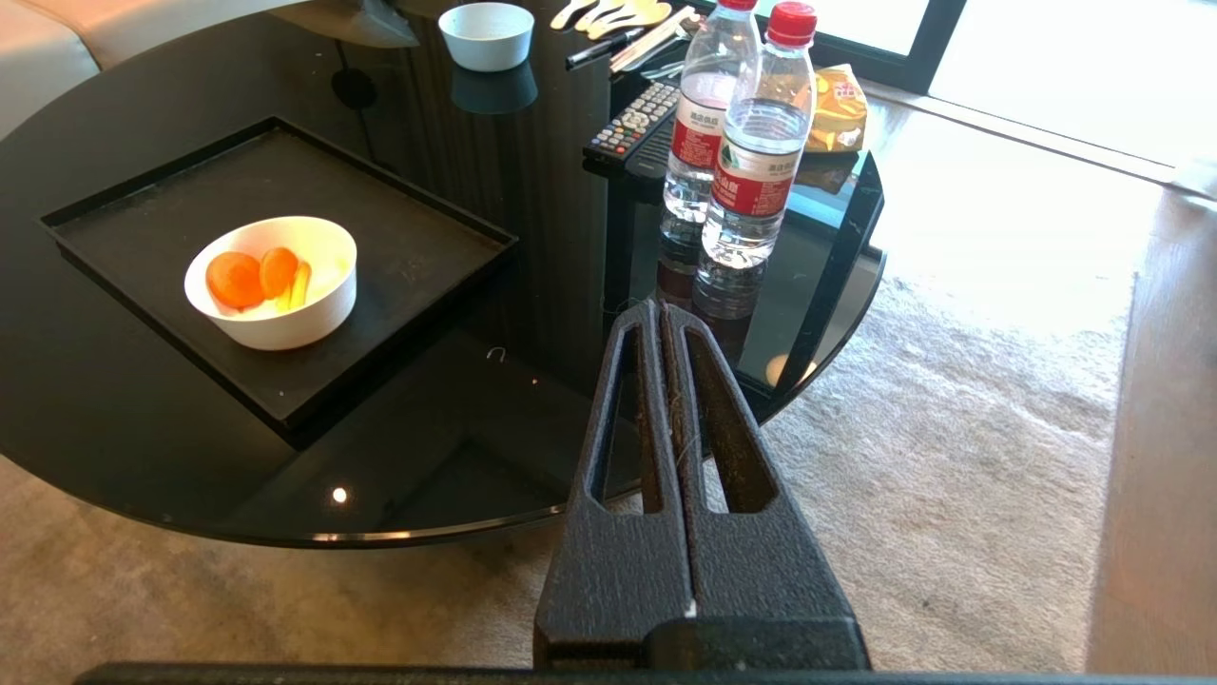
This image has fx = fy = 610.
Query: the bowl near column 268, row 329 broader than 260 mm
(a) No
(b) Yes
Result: a
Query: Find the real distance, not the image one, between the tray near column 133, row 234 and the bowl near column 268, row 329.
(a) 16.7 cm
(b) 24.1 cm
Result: b
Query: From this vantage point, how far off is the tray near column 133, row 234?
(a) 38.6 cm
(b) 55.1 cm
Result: b
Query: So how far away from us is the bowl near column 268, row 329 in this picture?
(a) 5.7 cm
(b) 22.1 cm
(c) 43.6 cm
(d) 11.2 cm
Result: c
